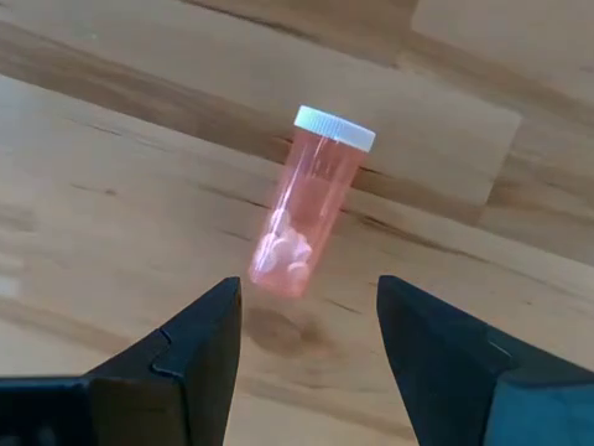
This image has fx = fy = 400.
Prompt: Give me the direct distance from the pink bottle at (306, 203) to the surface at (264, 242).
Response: About 2 cm, straight-line.

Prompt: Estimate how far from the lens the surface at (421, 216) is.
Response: I'd estimate 15 cm.

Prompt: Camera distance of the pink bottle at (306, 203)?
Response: It's about 15 cm away.

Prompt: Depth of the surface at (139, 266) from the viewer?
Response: I'd say 16 cm.

